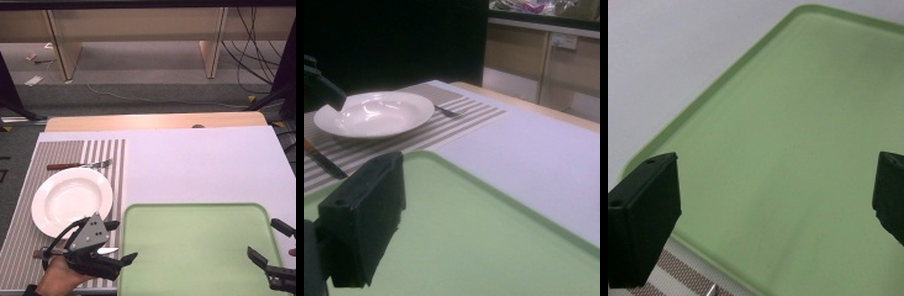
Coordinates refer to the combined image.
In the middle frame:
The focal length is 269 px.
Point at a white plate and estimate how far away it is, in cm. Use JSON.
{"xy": [375, 114], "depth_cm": 54.9}
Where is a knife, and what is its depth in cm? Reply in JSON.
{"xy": [319, 157], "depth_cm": 42.0}
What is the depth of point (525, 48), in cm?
135.5
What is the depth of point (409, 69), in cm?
83.1
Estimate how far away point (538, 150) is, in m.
0.473
